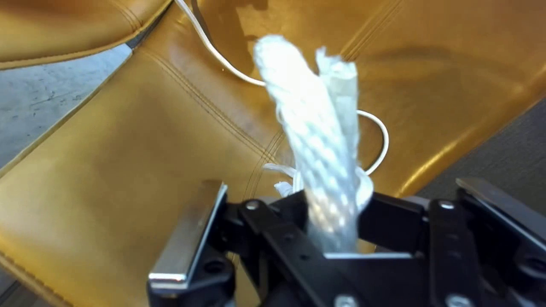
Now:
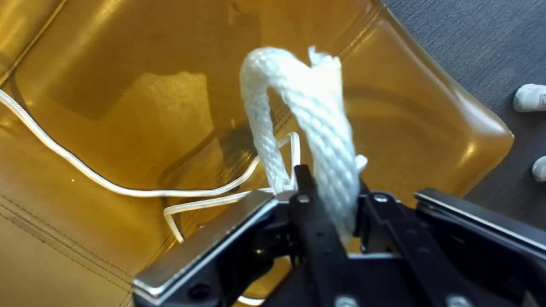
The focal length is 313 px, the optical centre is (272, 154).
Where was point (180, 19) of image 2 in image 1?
out of view
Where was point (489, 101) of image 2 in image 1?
out of view
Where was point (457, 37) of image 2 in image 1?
out of view
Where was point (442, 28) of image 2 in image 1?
out of view
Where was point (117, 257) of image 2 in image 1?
[252, 131]
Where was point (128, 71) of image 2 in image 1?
out of view
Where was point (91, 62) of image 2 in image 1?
out of view
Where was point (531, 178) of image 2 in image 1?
out of view
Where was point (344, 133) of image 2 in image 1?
moved
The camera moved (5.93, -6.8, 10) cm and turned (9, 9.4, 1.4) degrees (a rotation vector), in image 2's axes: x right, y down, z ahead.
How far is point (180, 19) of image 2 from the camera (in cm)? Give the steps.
Same point in image 1: out of view, so can't triangulate
Depth by eye ≈ 29.3 cm
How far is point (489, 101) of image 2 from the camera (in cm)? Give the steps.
Same point in image 1: out of view, so can't triangulate
Depth by eye ≈ 125.4 cm
